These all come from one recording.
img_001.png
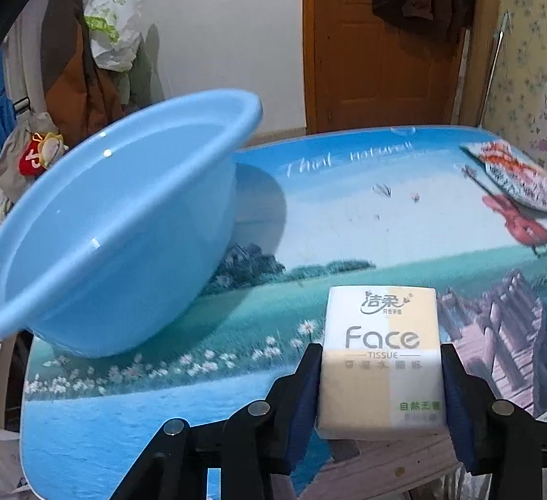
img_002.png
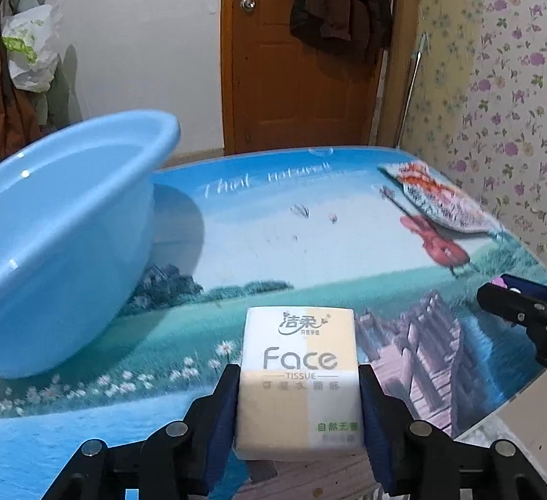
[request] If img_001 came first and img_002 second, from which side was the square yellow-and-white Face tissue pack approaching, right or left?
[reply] right
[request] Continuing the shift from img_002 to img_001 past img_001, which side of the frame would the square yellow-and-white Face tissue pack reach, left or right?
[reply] right
